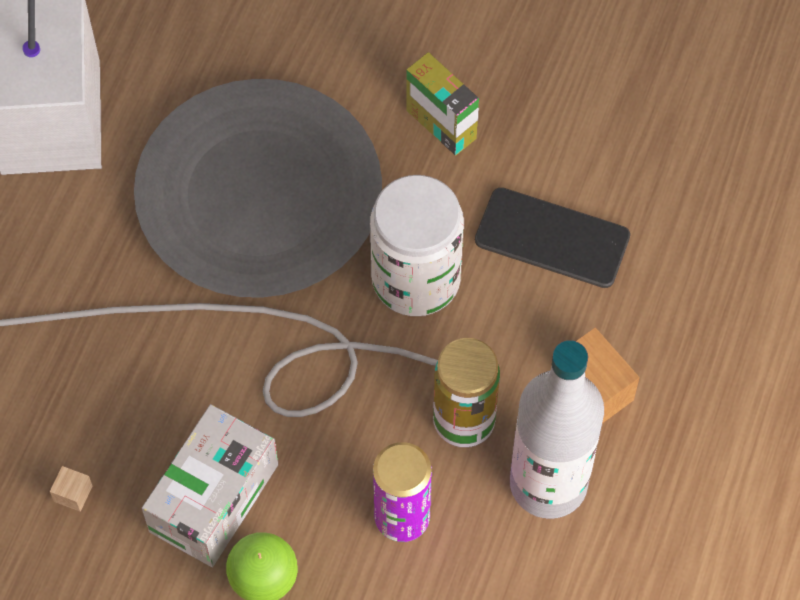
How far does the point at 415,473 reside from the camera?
6.483 feet

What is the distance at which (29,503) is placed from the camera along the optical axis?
2.11 metres

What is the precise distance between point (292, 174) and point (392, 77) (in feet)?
0.52

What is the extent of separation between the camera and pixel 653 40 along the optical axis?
2.33 meters

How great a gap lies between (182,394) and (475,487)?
30.5 cm

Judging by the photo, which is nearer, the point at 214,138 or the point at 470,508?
the point at 470,508

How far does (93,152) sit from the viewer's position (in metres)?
2.23

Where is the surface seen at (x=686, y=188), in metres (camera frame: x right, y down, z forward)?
(0.296, -0.115, 2.253)

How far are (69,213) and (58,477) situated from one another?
0.30 m

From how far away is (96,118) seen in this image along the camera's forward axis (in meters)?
2.25

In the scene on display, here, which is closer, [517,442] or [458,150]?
[517,442]

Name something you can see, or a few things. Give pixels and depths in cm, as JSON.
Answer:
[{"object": "phone", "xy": [552, 237], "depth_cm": 222.0}]

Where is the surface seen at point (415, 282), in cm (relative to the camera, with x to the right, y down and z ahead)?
(1.5, -1.7, 211.4)

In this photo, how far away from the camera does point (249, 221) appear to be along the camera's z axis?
223.2 centimetres

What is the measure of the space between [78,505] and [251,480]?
0.17 m

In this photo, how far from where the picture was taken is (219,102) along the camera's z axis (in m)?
2.28

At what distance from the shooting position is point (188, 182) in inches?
88.64
